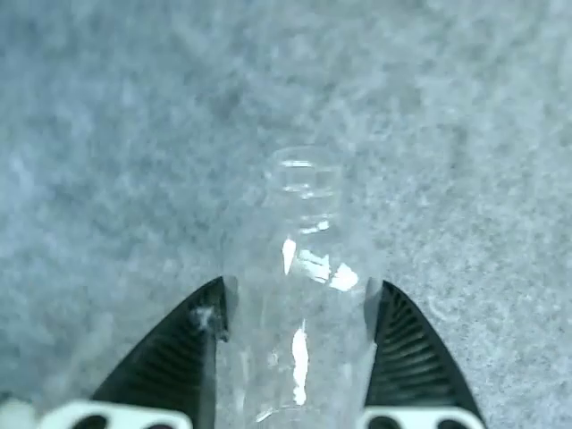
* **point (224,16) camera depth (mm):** 107
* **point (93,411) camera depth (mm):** 69
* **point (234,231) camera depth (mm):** 129
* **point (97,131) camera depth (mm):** 110
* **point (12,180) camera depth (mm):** 109
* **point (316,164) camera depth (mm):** 126
